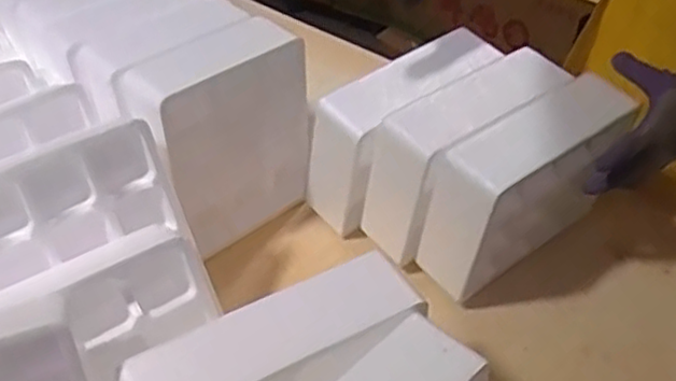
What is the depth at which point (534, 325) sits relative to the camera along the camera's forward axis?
0.805 metres

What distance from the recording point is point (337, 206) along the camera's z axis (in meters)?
0.880

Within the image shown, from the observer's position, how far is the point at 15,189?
0.658m

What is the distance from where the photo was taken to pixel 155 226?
0.701 m

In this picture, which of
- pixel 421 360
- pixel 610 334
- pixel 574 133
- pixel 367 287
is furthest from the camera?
pixel 610 334

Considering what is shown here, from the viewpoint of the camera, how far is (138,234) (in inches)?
27.09

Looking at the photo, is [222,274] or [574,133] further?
[222,274]

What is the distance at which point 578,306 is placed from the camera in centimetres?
83.1

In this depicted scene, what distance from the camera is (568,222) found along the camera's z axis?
888 millimetres

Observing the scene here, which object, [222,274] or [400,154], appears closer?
[400,154]

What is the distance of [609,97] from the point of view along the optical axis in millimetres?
766

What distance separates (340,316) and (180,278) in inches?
5.93

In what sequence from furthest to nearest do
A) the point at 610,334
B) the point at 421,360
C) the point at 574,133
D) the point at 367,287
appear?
1. the point at 610,334
2. the point at 574,133
3. the point at 367,287
4. the point at 421,360

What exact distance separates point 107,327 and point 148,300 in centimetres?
4.1

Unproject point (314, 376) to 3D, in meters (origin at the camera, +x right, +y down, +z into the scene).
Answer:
(-0.018, 0.143, 0.555)

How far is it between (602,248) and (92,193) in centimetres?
59.5

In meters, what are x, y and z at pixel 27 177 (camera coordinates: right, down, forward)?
(-0.279, -0.012, 0.648)

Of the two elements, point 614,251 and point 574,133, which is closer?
point 574,133

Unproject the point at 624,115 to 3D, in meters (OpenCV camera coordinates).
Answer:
(0.308, -0.080, 0.776)

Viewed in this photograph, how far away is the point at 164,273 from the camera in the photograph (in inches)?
25.30

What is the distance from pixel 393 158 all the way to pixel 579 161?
0.661ft

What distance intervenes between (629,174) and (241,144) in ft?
1.385

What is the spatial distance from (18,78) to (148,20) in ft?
0.530
